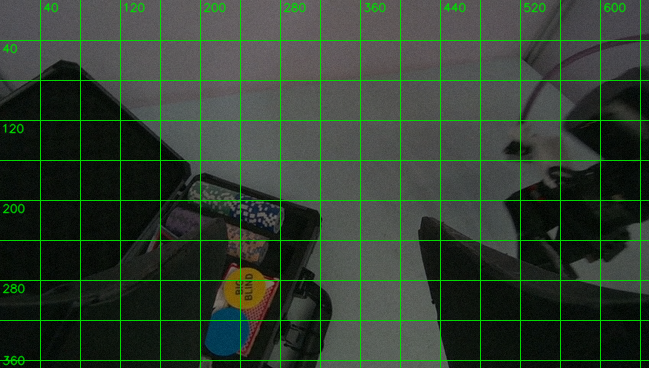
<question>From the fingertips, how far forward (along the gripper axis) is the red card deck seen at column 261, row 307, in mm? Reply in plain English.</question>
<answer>Counting only the direction the gripper points, the red card deck seen at column 261, row 307 is ahead of the jaw tips by 54 millimetres.</answer>
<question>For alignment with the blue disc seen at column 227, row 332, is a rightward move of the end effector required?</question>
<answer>No.</answer>
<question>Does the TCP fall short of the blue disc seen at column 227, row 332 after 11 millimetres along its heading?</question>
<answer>Yes.</answer>
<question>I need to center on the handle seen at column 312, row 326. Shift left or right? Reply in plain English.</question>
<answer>In the photo, the handle seen at column 312, row 326 is found to the left of the gripper.</answer>
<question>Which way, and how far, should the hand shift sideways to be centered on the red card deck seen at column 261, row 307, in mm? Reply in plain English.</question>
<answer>Lining my fingers up with the red card deck seen at column 261, row 307 takes a sideways move of 75 millimetres left.</answer>
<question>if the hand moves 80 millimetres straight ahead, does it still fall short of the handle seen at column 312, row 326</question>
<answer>No.</answer>
